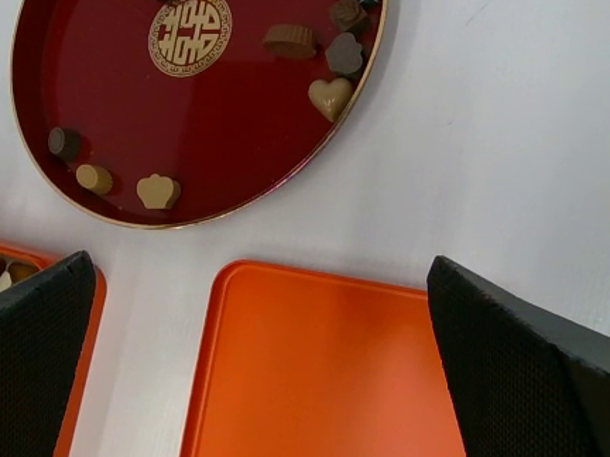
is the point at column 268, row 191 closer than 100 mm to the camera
no

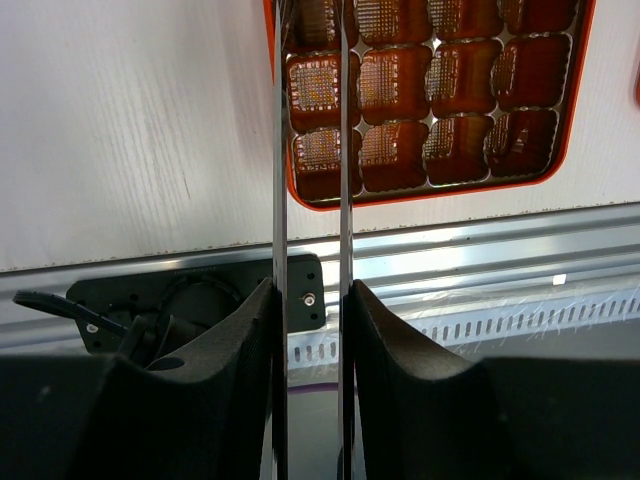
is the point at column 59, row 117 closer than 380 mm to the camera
yes

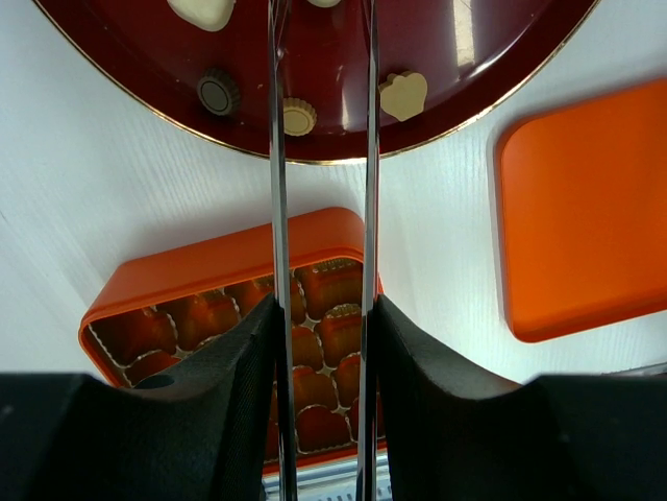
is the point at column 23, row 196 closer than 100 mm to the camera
no

